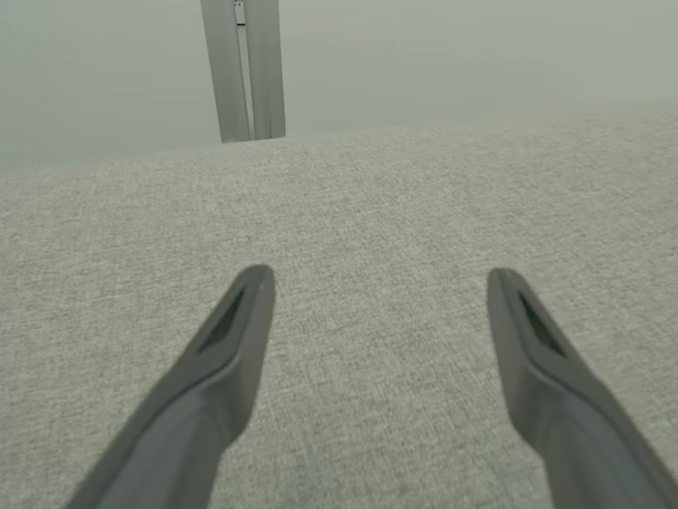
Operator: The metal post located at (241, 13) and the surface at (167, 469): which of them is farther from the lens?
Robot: The metal post located at (241, 13)
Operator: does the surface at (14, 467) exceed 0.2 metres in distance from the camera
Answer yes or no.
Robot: No
